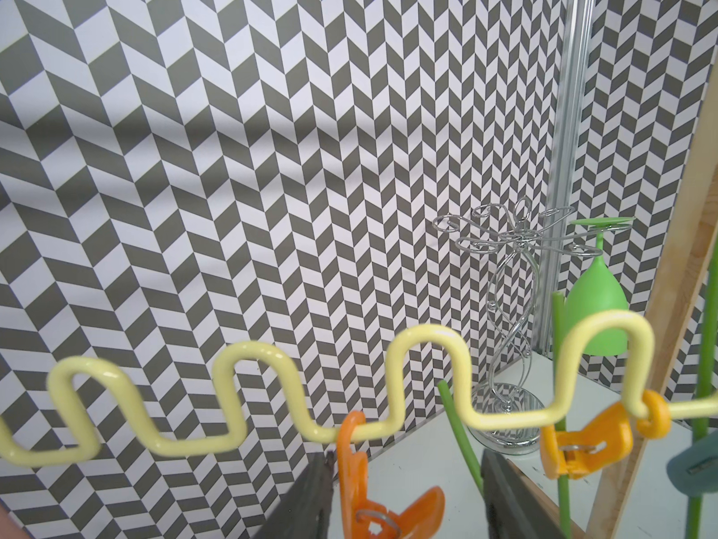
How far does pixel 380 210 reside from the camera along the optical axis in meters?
0.40

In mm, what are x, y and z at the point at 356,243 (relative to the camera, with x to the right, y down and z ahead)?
(1, -30, 398)

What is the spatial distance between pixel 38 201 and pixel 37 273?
0.179 ft

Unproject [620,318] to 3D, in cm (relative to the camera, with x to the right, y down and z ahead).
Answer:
(6.7, 1.1, 6.9)

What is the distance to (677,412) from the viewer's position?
0.259 feet

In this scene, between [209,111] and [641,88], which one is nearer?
[209,111]

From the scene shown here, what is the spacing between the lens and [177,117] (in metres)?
0.29

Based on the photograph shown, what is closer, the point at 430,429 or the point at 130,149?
the point at 130,149

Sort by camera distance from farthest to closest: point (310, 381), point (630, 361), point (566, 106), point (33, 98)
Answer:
point (566, 106)
point (310, 381)
point (33, 98)
point (630, 361)

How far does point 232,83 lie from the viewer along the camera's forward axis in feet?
1.00

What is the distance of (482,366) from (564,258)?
0.28 meters

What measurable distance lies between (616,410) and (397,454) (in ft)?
1.49

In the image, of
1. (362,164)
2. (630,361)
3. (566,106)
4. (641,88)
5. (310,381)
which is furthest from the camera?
(566,106)

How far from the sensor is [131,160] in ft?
0.95

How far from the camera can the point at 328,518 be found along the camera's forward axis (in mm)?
85

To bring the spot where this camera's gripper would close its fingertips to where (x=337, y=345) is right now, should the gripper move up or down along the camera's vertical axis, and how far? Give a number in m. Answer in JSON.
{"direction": "down", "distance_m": 0.045}

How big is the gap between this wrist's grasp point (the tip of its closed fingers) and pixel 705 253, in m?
0.25

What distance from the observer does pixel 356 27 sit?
34.0 cm

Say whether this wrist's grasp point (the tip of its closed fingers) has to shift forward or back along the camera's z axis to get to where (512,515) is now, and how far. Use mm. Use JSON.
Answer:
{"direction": "back", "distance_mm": 34}

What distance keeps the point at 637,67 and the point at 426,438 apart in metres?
0.65

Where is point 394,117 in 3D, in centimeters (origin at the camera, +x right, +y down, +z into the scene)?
(4.8, -17.6, 38.3)

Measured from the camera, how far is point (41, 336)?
286 mm

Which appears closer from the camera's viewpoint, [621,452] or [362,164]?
[621,452]

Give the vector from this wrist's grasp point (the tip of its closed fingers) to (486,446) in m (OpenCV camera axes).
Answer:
(0.195, 0.210, 0.358)

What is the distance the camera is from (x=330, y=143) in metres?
0.35

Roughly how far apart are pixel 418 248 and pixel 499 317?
26.2 centimetres

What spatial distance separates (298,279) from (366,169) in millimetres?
153
